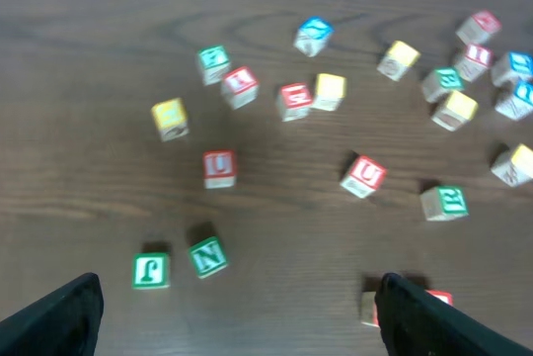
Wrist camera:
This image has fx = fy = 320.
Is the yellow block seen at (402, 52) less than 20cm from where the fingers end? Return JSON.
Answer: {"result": false}
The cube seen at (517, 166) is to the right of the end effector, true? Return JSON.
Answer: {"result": true}
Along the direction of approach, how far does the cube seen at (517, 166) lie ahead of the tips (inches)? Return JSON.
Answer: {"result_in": 10.0}
